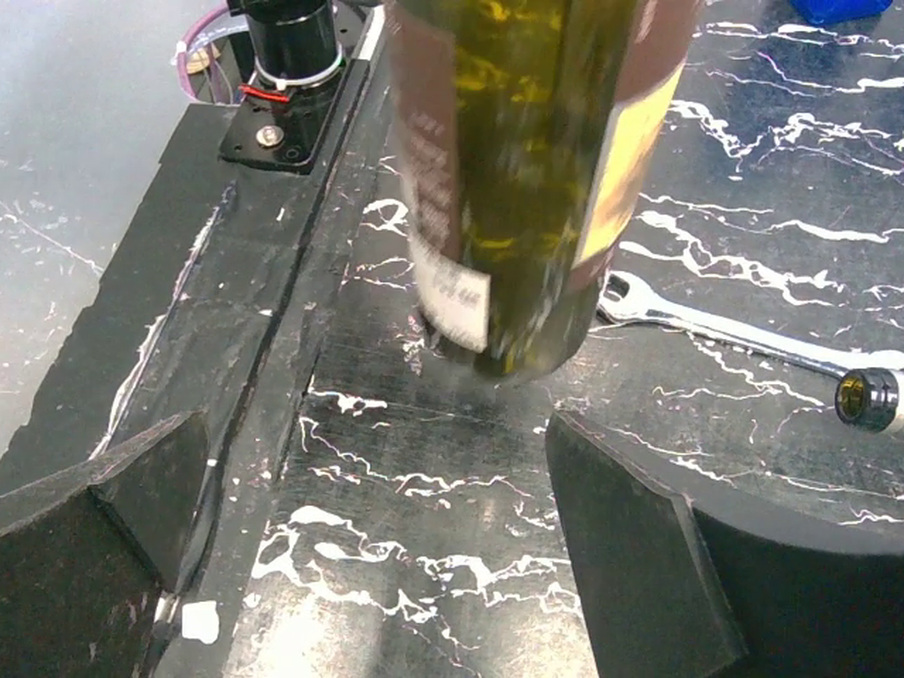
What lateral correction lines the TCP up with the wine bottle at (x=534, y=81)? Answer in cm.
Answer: Right by 3.9 centimeters.
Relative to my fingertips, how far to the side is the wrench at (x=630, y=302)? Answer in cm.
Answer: Right by 14.5 centimeters.
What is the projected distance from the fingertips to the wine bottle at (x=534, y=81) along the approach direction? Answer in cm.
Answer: Roughly 6.3 centimeters.
